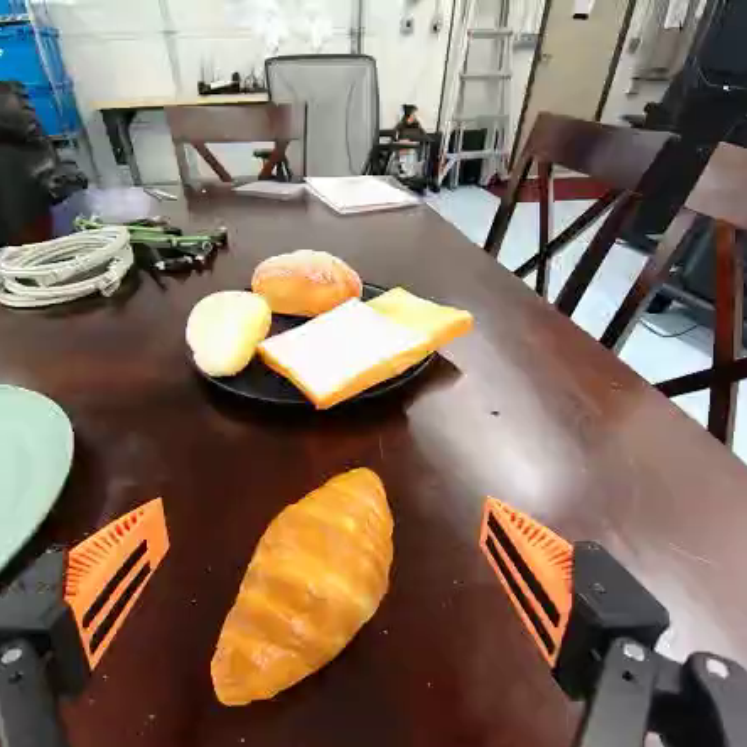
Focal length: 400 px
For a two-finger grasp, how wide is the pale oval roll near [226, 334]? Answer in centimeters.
7.3 cm
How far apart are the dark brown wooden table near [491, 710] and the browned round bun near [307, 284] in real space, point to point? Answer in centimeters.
36.0 cm
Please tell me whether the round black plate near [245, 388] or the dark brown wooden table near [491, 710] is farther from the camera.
the round black plate
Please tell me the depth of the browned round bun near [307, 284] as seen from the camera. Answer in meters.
0.402 m
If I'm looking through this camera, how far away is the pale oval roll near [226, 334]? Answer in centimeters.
34.8 cm
